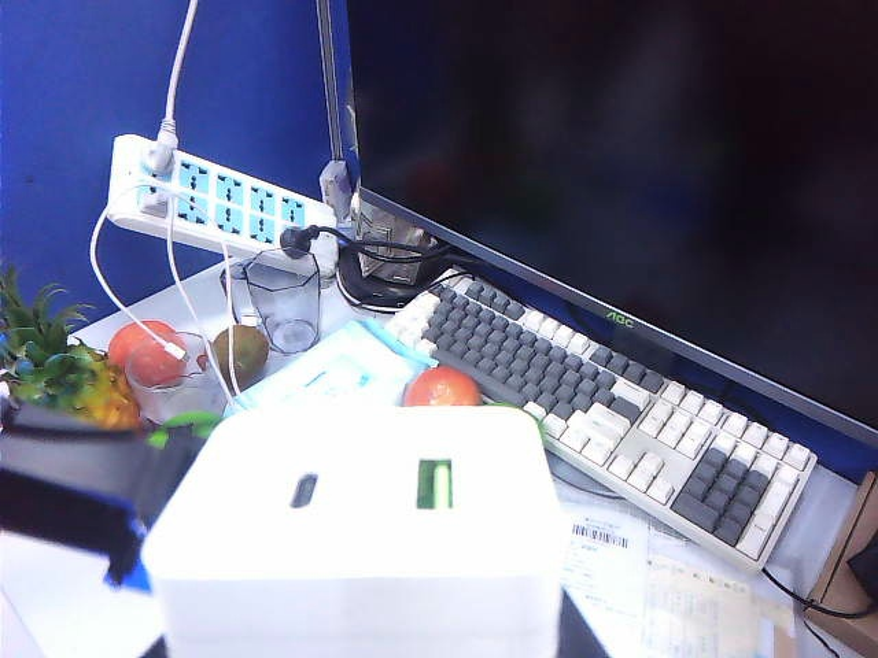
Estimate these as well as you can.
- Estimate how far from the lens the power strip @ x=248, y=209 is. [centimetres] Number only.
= 74.3
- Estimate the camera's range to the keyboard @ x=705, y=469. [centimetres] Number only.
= 57.4
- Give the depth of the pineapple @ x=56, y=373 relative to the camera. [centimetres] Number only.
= 50.8
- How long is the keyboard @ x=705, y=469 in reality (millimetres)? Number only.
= 436
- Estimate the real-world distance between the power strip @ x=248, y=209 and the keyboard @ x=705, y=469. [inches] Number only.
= 22.5
